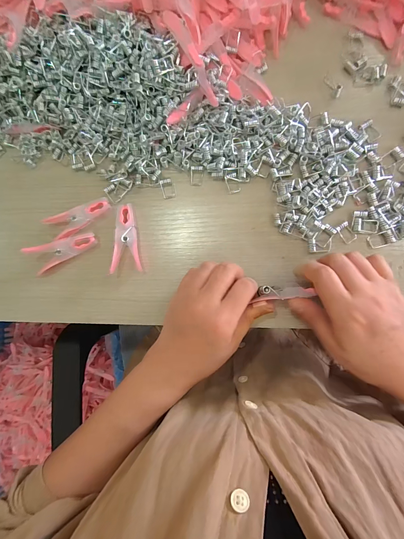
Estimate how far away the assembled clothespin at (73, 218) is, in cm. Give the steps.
Opposite edges: (44, 223), (107, 199)
Actual span ≈ 7.9 cm
Span in pixels = √((107 - 44)² + (223 - 199)²) = 67 px
Focal length ≈ 270 px
Distance = focal length × actual span / span in pixels = 270 × 7.9 / 67 = 31.8 cm
